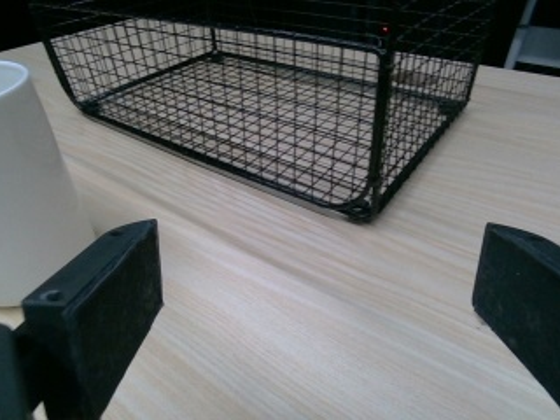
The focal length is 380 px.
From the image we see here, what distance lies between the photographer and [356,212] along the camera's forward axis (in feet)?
0.76

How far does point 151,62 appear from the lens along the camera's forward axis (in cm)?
49.6

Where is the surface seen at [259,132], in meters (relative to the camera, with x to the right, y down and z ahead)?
(-0.017, -0.067, 0.328)

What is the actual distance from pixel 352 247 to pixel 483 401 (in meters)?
0.10

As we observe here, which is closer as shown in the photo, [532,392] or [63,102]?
[532,392]

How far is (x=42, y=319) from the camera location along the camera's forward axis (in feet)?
0.19

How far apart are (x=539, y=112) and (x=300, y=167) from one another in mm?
240

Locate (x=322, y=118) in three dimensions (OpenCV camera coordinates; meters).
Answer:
(0.039, -0.083, 0.346)

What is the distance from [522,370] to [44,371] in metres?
0.18

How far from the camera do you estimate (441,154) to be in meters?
0.30

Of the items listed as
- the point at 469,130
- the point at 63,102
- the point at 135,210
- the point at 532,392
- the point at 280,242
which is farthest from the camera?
the point at 63,102

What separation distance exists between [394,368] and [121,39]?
608 millimetres

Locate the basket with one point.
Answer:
(259, 97)

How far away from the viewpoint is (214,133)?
32.3 centimetres

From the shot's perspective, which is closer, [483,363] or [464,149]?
[483,363]

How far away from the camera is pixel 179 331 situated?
18.0 centimetres

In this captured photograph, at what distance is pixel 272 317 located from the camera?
185mm

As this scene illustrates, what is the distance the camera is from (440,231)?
0.23 meters
